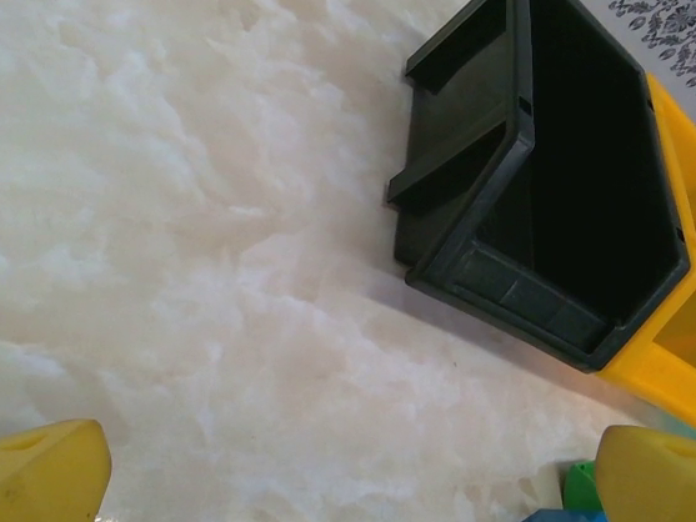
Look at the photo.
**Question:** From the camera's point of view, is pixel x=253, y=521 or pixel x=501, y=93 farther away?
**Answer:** pixel x=501, y=93

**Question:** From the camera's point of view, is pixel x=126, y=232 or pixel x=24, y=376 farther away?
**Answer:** pixel x=126, y=232

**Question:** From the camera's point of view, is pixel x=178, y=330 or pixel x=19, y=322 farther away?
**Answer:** pixel x=178, y=330

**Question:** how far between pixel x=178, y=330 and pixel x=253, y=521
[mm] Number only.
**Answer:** 64

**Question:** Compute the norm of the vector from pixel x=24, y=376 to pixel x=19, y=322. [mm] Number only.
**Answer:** 15

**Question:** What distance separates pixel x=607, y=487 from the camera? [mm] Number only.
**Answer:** 90

